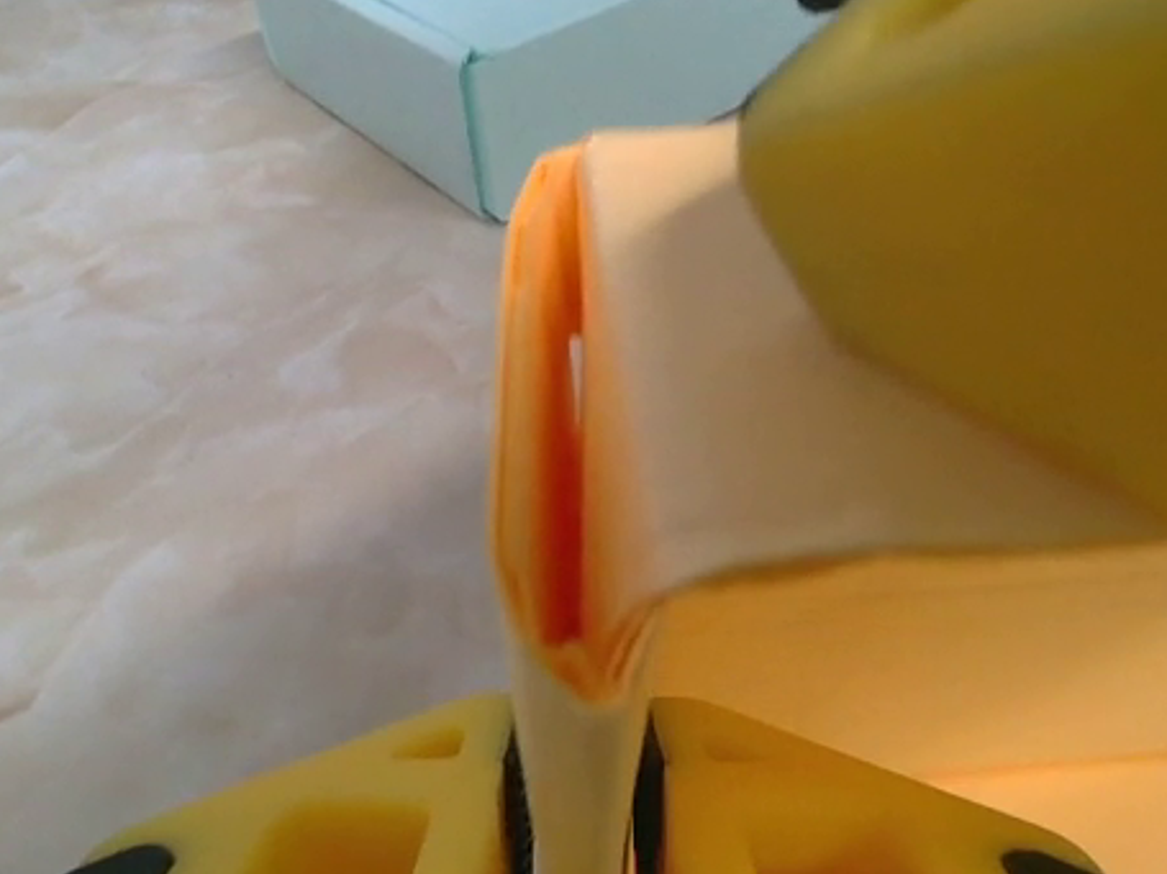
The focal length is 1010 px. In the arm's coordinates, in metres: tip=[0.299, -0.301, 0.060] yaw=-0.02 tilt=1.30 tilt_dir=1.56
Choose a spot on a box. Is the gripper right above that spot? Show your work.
Box: pixel (503, 11)
Where the gripper would land: (584, 748)
Error right in the picture ≈ -0.019 m
Error up in the picture ≈ 0.179 m
Picture right, in the arm's axes = (cos(yaw), sin(yaw)) = (cos(-0.02), sin(-0.02)) = (1.000, -0.020)
Picture up, in the arm's axes = (-sin(yaw), cos(yaw)) = (0.020, 1.000)
Move = error right · picture right + error up · picture up = -0.019 · (1.000, -0.020) + 0.179 · (0.020, 1.000) = (-0.015, 0.179) m
Goal = tip + move = (0.299, -0.301) + (-0.015, 0.179) = (0.284, -0.122) m
Length of the move = √((-0.015)² + 0.179²) = 0.180 m
Lined up (within 0.02 m)? 0.180 ≥ 0.02, so no
